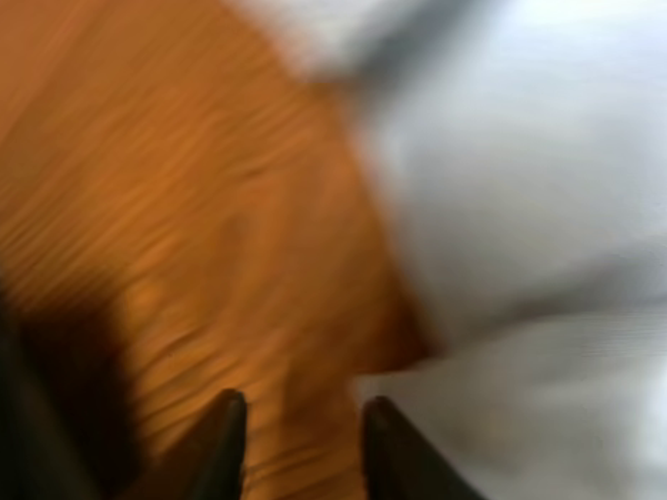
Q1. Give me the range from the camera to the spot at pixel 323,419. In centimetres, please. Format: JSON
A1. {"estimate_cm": 13.2}

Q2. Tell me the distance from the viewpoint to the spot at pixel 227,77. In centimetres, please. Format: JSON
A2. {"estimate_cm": 13.6}

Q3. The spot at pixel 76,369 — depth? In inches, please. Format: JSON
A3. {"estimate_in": 6.8}

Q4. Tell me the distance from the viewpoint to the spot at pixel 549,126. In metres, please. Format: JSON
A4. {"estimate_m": 0.103}

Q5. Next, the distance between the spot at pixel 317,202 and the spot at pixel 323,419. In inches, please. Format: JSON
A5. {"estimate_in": 2.4}

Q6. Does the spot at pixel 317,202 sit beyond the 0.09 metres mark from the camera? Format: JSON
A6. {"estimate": true}

